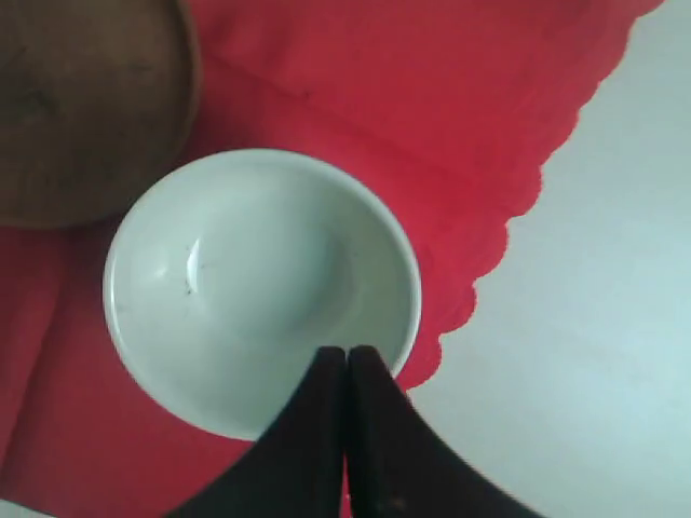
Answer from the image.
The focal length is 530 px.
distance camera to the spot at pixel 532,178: 10.4 inches
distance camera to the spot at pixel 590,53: 9.9 inches
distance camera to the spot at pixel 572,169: 10.4 inches
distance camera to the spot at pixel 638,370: 11.6 inches
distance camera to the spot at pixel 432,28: 9.6 inches
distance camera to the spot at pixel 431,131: 10.0 inches
